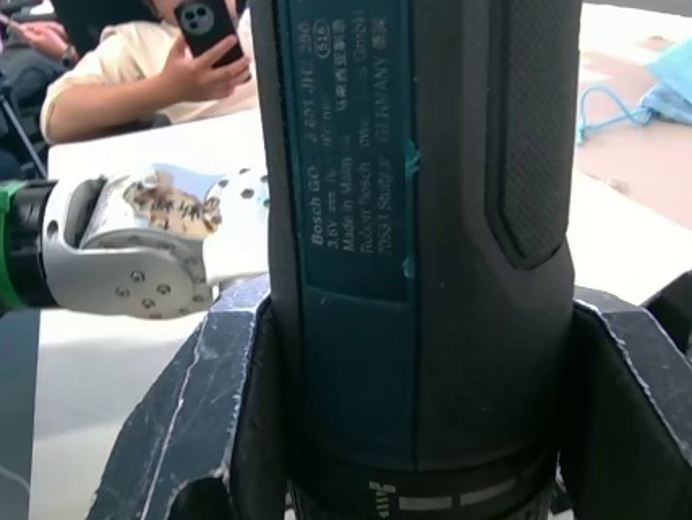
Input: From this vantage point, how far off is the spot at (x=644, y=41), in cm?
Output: I'd estimate 80.1 centimeters.
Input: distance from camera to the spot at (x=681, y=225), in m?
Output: Roughly 0.391 meters from the viewpoint.
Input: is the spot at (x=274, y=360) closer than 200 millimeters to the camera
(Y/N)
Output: Y
